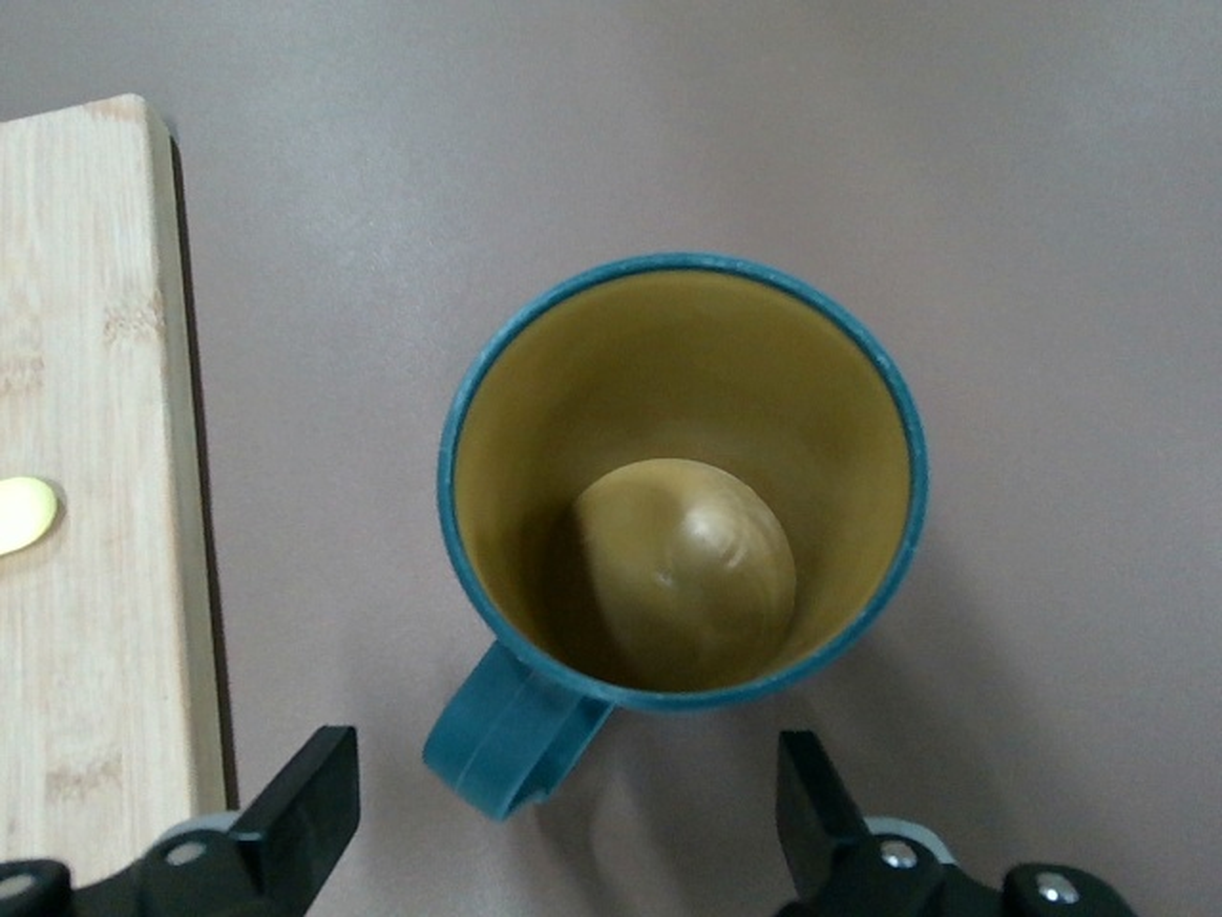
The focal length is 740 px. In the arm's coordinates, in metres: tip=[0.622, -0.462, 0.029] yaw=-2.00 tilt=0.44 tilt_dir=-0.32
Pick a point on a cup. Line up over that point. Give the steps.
Cup: at (684, 476)
Where the gripper would land: (570, 746)
Error right in the image ≈ 0.029 m
Error up in the image ≈ 0.076 m
Image right, in the arm's axes = (cos(yaw), sin(yaw)) = (cos(-2.00), sin(-2.00)) = (-0.416, -0.909)
Image up, in the arm's axes = (-sin(yaw), cos(yaw)) = (0.909, -0.416)
Move = error right × image right + error up × image up = 0.029 × (-0.416, -0.909) + 0.076 × (0.909, -0.416) = (0.057, -0.058) m
Target = tip + move = (0.622, -0.462) + (0.057, -0.058) = (0.679, -0.520) m
Distance to move = √(0.057² + (-0.058)²) = 0.081 m
Already lined up (within 0.02 m)? 0.081 ≥ 0.02, so no
